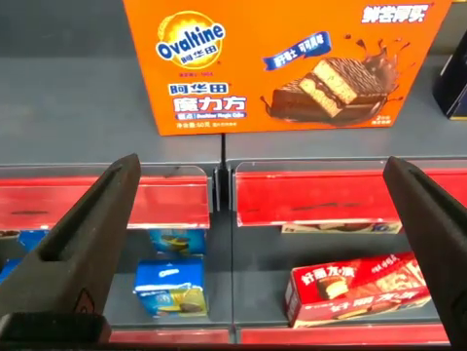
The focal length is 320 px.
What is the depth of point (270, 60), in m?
0.20
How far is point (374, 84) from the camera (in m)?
0.21
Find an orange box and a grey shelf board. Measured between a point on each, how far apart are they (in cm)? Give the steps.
Orange box: at (278, 64), depth ≈ 20.0 cm
Grey shelf board: at (41, 102), depth ≈ 26.7 cm
Offset across the image ≈ 19.2 cm
Depth offset = 26.7 - 20.0 = 6.7 cm
Straight-line distance = √(offset across the image² + depth offset²) = √(19.2² + 6.7²) = 20.3 cm
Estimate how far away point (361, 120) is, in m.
0.24
